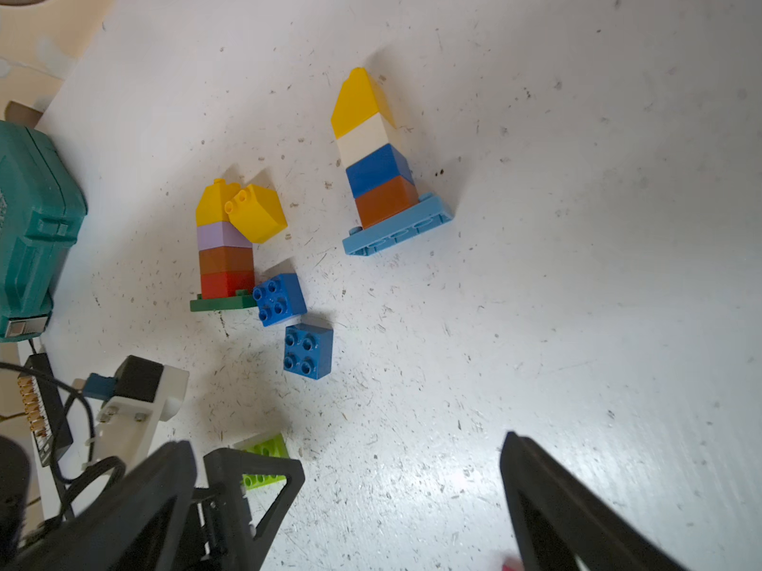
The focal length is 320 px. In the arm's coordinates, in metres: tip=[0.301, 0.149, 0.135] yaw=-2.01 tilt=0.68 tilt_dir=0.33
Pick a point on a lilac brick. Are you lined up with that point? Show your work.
Lilac brick: pixel (218, 234)
Going straight down, the gripper lands at: (440, 365)
Offset right in the image ≈ -0.172 m
Offset up in the image ≈ 0.085 m
Image right, in the arm's axes = (cos(yaw), sin(yaw)) = (cos(-2.01), sin(-2.01)) = (-0.425, -0.905)
Image up, in the arm's axes = (-sin(yaw), cos(yaw)) = (0.905, -0.425)
Move = offset right × image right + offset up × image up = -0.172 × (-0.425, -0.905) + 0.085 × (0.905, -0.425) = (0.150, 0.120) m
Goal = tip + move = (0.301, 0.149) + (0.150, 0.120) = (0.451, 0.269) m
Length of the move = √(0.150² + 0.120²) = 0.192 m
Lined up (within 0.02 m)? 0.192 ≥ 0.02, so no
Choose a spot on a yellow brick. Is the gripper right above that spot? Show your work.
Yellow brick: pixel (253, 209)
Going straight down, the gripper lands at: (440, 365)
Offset right in the image ≈ -0.138 m
Offset up in the image ≈ 0.102 m
Image right, in the arm's axes = (cos(yaw), sin(yaw)) = (cos(-2.01), sin(-2.01)) = (-0.425, -0.905)
Image up, in the arm's axes = (-sin(yaw), cos(yaw)) = (0.905, -0.425)
Move = offset right × image right + offset up × image up = -0.138 × (-0.425, -0.905) + 0.102 × (0.905, -0.425) = (0.151, 0.082) m
Goal = tip + move = (0.301, 0.149) + (0.151, 0.082) = (0.452, 0.231) m
Length of the move = √(0.151² + 0.082²) = 0.172 m
Lined up (within 0.02 m)? 0.172 ≥ 0.02, so no
